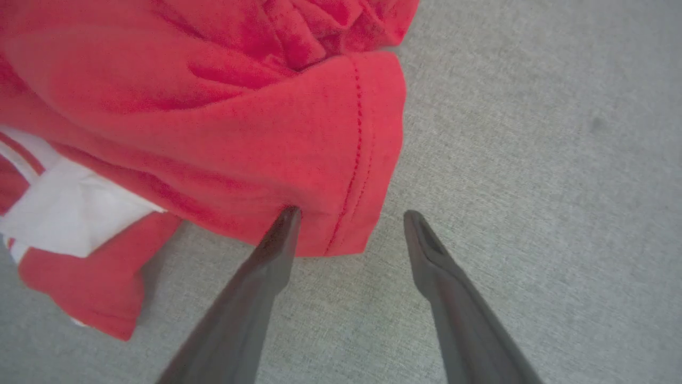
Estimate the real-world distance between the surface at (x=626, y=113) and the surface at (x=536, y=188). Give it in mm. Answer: Around 81 millimeters, point to point.
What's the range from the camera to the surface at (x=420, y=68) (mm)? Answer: Its depth is about 138 millimeters.
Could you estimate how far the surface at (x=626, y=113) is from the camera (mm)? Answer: 153 millimeters.
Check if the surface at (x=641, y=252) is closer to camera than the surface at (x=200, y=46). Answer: no
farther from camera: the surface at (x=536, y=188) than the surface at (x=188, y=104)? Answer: yes
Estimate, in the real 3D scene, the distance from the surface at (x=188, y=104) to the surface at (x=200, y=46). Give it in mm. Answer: Just about 25 millimeters.
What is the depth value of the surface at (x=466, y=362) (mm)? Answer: About 58 millimeters.
